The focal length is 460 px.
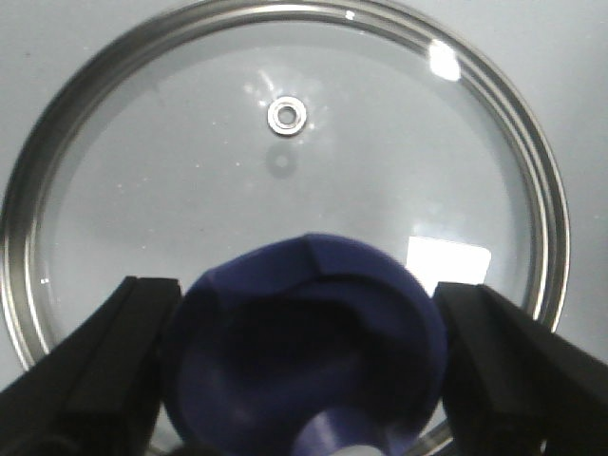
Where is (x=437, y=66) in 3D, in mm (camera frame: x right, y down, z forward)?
(42, -45, 149)

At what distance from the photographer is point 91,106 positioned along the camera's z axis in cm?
14.5

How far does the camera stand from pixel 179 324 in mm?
83

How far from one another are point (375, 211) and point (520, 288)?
6.0 centimetres

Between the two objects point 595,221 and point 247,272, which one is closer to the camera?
point 247,272

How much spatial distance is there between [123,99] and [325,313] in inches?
4.00

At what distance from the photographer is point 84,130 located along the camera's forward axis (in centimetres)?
14.8

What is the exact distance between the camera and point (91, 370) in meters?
0.078

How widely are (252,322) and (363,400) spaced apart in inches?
1.02

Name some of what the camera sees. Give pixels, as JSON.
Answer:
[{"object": "lid", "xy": [285, 152]}]

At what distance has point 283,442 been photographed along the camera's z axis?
0.084 metres

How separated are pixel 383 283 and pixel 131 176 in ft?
0.337

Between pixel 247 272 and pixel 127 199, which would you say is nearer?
pixel 247 272

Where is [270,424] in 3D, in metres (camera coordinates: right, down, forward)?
(-0.006, 0.039, 0.085)

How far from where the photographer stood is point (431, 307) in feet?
0.282

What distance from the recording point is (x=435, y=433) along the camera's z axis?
0.160 metres

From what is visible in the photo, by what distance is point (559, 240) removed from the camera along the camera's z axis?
0.538 ft
